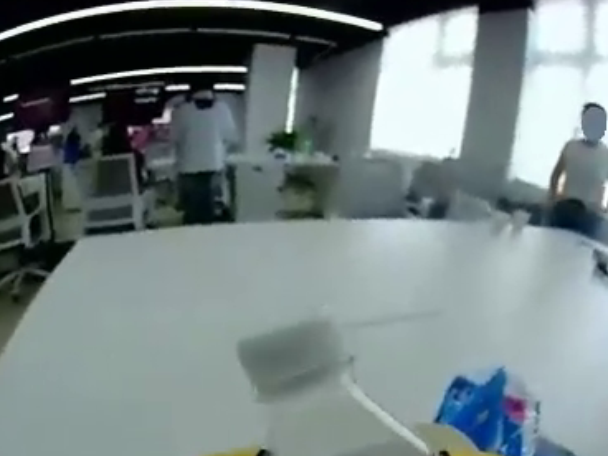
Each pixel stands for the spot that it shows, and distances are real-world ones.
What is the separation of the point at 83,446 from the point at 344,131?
5.160 metres

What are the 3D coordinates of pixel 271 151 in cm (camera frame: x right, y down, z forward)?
(-33.5, -79.5, 355.1)

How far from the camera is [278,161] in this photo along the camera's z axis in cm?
308.8

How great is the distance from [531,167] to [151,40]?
212.08 inches

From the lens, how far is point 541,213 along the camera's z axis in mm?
2142

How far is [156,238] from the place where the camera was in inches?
34.14

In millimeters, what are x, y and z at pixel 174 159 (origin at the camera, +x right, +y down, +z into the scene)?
(-996, -561, 2561)

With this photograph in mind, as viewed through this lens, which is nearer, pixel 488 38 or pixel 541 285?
pixel 541 285

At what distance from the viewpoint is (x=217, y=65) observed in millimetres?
5513

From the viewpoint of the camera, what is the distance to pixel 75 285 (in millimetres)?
592

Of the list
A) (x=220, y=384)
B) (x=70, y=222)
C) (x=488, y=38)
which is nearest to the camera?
(x=220, y=384)

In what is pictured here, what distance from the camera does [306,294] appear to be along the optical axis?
59.6 cm

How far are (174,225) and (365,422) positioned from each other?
9.680 feet

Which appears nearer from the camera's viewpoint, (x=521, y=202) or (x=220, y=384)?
(x=220, y=384)

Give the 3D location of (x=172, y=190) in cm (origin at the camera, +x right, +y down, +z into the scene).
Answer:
(-111.1, -35.2, 284.4)

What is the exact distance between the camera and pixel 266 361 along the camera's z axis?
0.092 meters

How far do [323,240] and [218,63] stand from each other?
18.643 ft

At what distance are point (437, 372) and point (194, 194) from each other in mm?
2481

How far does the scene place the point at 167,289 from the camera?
1.930ft

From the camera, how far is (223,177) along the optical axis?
9.493 feet

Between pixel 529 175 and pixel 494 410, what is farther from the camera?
pixel 529 175

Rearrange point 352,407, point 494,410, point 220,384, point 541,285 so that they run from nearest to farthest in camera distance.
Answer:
point 352,407, point 494,410, point 220,384, point 541,285

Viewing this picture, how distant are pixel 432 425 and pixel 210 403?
0.762 ft
